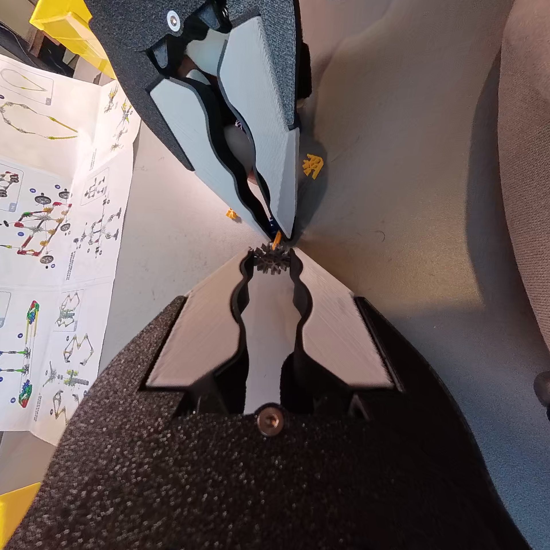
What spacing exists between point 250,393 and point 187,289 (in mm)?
107

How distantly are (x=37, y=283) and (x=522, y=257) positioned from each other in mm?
523

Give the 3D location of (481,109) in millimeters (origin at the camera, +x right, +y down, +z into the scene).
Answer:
(110, -89, 124)

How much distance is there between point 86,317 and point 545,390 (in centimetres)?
39.4

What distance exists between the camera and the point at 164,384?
0.063m

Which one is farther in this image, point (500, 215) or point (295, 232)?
point (295, 232)

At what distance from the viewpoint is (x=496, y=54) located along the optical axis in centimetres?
12.5

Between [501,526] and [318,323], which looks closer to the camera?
[501,526]

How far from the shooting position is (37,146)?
1.213ft

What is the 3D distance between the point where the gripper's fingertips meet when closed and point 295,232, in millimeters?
25

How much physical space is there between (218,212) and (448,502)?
212 mm

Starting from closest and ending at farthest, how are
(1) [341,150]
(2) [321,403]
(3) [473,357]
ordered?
(2) [321,403], (3) [473,357], (1) [341,150]

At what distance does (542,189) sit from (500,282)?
1.60 inches

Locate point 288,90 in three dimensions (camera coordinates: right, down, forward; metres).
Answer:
(0.006, -0.081, 0.102)

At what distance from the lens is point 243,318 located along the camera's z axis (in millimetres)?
173

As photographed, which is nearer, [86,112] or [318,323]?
[318,323]

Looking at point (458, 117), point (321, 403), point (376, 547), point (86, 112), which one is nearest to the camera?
point (376, 547)

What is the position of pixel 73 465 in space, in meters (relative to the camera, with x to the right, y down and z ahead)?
(-0.042, 0.040, 0.048)

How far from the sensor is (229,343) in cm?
7.5

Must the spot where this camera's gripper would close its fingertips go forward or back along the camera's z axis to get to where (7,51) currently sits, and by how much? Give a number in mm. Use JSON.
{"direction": "forward", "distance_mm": 420}

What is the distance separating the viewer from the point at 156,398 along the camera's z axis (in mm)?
60

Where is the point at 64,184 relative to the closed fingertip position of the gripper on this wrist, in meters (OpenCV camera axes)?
(-0.352, -0.137, 0.232)

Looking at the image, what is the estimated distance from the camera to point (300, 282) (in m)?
0.105

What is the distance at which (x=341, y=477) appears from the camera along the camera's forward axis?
4.4 cm

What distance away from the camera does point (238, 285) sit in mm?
102

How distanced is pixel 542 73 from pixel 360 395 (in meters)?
0.134

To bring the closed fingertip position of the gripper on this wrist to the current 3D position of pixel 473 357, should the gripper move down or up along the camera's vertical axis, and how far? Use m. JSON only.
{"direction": "down", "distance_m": 0.052}
